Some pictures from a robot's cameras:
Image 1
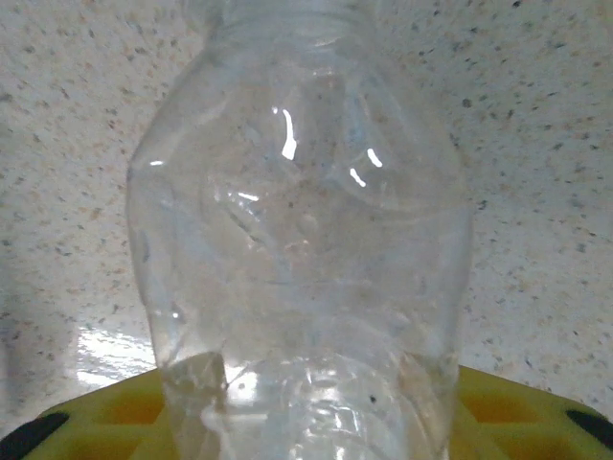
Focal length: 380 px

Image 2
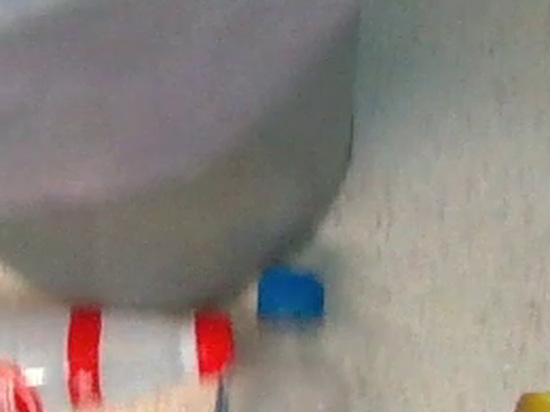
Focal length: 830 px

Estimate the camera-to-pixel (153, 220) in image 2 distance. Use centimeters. Approx. 28.5 cm.
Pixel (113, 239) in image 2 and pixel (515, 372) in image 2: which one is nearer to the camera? Pixel (113, 239) in image 2.
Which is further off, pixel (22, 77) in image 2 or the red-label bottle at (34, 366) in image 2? The red-label bottle at (34, 366) in image 2.
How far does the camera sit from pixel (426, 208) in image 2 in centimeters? Approx. 42.9 cm.
